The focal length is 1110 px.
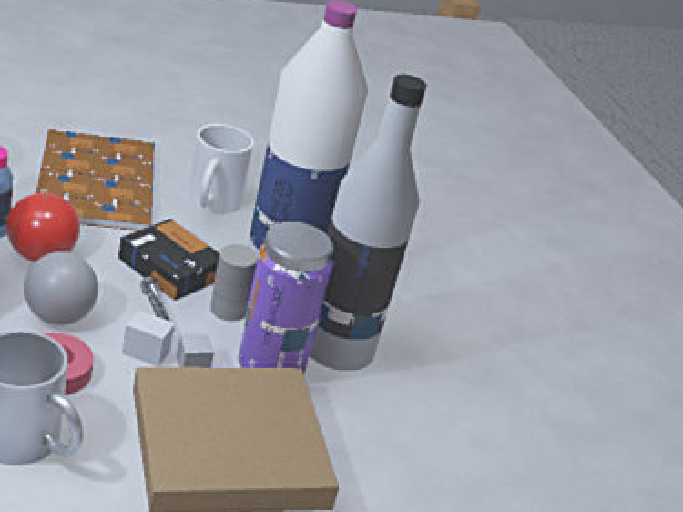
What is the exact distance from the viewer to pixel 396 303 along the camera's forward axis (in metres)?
1.23

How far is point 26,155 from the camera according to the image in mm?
1315

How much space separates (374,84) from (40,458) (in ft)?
3.09

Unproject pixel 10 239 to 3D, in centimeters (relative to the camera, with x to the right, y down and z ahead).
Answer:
(-33.7, -1.7, 112.1)

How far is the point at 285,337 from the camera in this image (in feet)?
3.37

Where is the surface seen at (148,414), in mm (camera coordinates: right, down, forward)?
(-167, 136, 953)

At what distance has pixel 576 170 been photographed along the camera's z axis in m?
1.60

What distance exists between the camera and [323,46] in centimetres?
106.7

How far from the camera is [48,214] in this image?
1109mm

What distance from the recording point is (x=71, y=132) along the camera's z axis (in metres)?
1.36

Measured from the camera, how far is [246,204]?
132.9cm

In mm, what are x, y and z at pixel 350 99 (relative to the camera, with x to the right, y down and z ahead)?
(9, -152, 1079)

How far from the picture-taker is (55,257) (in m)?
1.04
